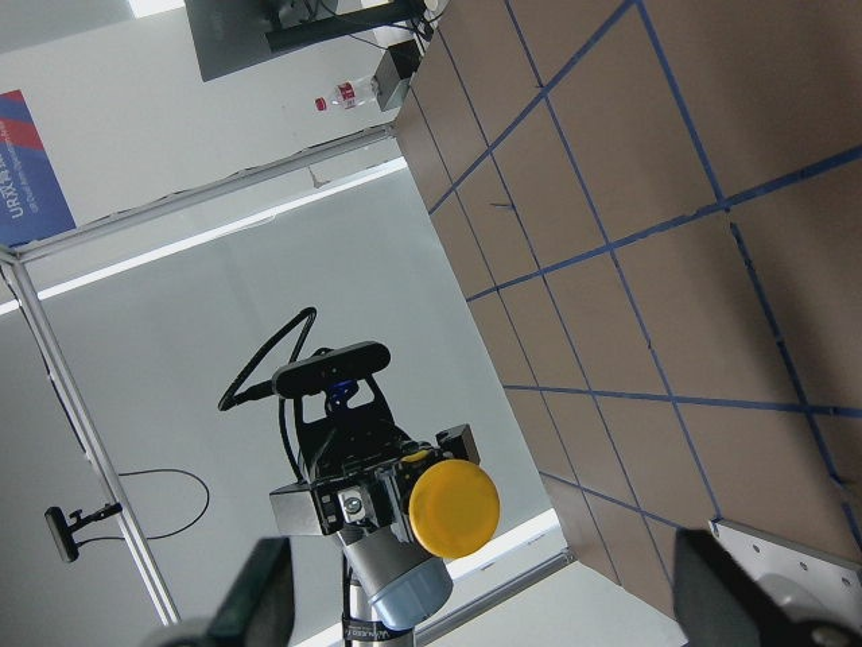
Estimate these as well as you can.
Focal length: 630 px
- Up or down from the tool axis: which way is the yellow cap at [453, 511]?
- down
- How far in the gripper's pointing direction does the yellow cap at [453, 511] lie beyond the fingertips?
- 8.4 cm
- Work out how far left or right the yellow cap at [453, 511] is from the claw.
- 0.5 cm left
